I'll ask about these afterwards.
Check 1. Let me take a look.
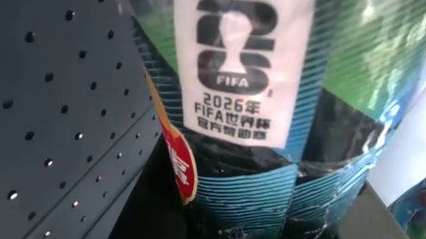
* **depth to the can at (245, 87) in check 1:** 4.6 cm
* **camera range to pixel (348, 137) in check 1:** 5.0 cm
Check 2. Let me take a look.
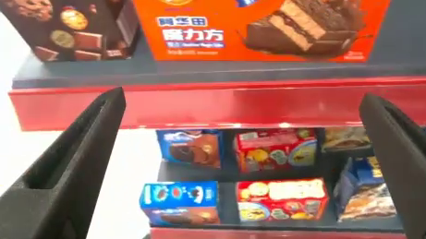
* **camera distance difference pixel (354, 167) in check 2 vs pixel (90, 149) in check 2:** 33.1 cm
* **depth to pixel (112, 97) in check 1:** 21.9 cm
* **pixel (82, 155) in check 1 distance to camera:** 21.1 cm
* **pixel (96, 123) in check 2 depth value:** 9.9 cm
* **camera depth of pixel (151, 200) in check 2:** 49.2 cm
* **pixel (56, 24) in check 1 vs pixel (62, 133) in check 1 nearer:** pixel (56, 24) in check 1
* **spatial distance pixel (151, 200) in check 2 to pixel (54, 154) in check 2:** 42.6 cm
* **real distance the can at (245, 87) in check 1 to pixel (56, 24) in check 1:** 14.8 cm
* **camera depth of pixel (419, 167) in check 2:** 8.5 cm
